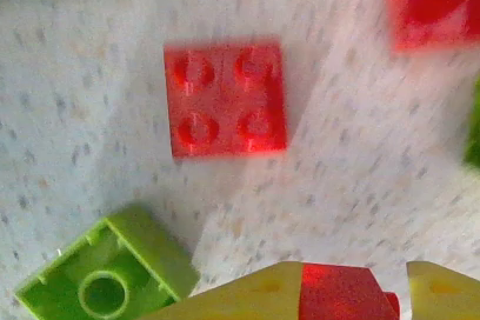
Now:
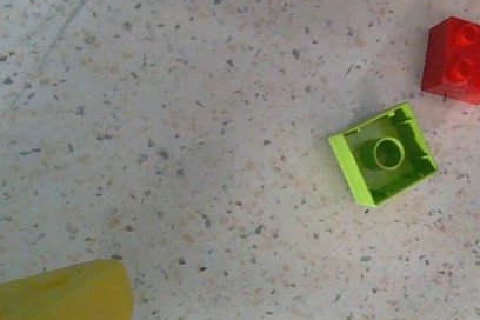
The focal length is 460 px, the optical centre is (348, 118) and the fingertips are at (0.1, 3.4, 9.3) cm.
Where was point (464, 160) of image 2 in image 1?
[285, 232]
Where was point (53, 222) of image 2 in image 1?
out of view
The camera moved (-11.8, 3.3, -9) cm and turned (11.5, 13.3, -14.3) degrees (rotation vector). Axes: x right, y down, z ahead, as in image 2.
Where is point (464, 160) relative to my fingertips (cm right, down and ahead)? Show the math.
Match in image 1: (285, 232)
Lens distortion: small
With the camera's turn undone = (285, 232) rotated by (-11.5, -13.3, 14.3) degrees = (118, 311)
Shift in x = 118 − 464 = -346 px
Pixels from centre = 118 − 348 = -230 px
Depth = (focal length × move right − pixels from centre × move ahead) / shift = (460 × (-11.8) − (-230) × (-9)) / (-346) = (-5428 − 2070) / (-346) = -7498 / (-346) = 21.7 cm
Right of the camera = (x − centre x) × depth / focal length = (464 − 348) × 21.7 / 460 = 5.5 cm
Down from the camera = (y − centre y) × depth / focal length = (160 − 118) × 21.7 / 460 = 2.0 cm
From the fingertips = (right, down, depth) − fingertips = (5.5, 2.0, 21.7) − (0.1, 3.4, 9.3) = (5.4, -1.4, 12.4) cm
Between the fingers? no
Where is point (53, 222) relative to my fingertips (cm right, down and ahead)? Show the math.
Match in image 1: out of view, so can't triangulate
Depth by eye ≈ 16.2 cm
Right of the camera = (x − centre x) × depth / focal length = (53 − 348) × 16.2 / 460 = -10.4 cm
Down from the camera = (y − centre y) × depth / focal length = (222 − 118) × 16.2 / 460 = 3.7 cm
From the fingertips = (right, down, depth) − fingertips = (-10.4, 3.7, 16.2) − (0.1, 3.4, 9.3) = (-10.5, 0.3, 6.9) cm
Between the fingers? no
